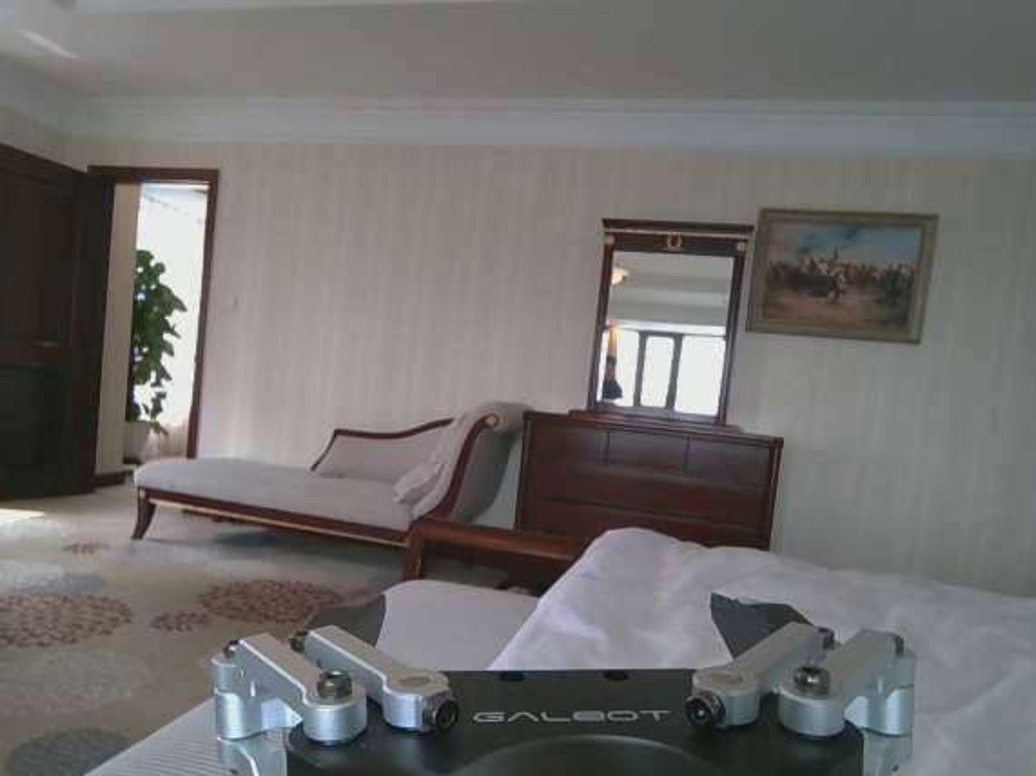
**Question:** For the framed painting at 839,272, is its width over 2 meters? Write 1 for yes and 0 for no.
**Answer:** 0

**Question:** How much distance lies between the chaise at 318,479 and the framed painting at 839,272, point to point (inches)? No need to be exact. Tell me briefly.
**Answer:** The distance separating the chaise at 318,479 and the framed painting at 839,272 is roughly 108 inches.

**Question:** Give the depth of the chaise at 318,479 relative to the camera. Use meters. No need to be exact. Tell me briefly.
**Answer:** In this image, the depth of the chaise at 318,479 is roughly 3.66 meters.

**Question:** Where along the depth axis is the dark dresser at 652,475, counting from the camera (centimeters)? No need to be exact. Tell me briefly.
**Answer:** In camera coordinates, the dark dresser at 652,475 has a depth of 318 centimeters.

